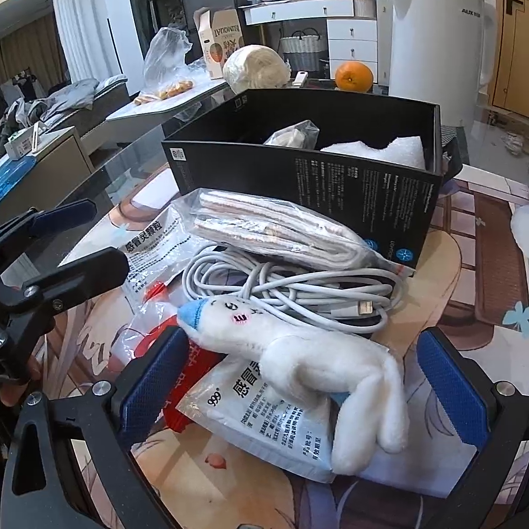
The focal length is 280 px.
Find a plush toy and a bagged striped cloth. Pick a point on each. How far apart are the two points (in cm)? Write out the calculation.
Plush toy: pixel (311, 362), depth ~ 8.9 cm
Bagged striped cloth: pixel (276, 228), depth ~ 12.5 cm
Difference in the image plane ~ 5.0 cm
Depth difference = 12.5 - 8.9 = 3.6 cm
Total distance = sqrt(difference in the image plane**2 + depth difference**2) = sqrt(5.0**2 + 3.6**2) = 6.2 cm
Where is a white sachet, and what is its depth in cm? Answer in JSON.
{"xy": [271, 424], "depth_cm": 9.8}
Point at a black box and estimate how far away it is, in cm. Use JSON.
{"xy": [334, 173], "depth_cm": 13.5}
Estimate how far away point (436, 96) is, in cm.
31.3
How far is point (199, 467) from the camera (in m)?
0.098
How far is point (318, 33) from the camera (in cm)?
163.1
